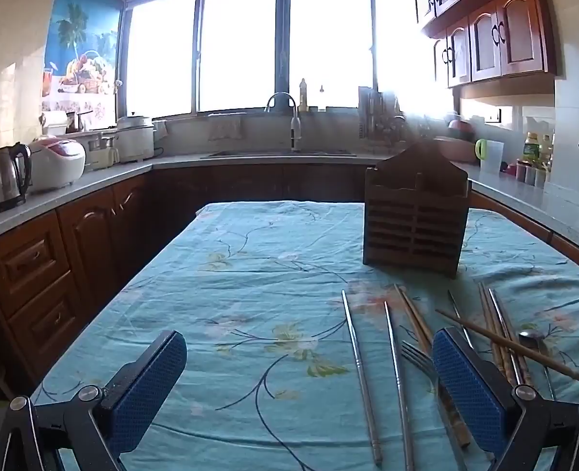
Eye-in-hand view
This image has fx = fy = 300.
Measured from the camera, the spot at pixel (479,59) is 1086 mm away.
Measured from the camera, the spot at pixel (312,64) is 1877 mm away.
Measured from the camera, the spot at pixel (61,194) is 851 mm away.
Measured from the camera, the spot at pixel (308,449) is 159 mm away.
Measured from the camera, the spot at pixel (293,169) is 1415 mm away.
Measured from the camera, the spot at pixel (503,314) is 275 mm away.
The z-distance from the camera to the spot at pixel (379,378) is 218 mm.
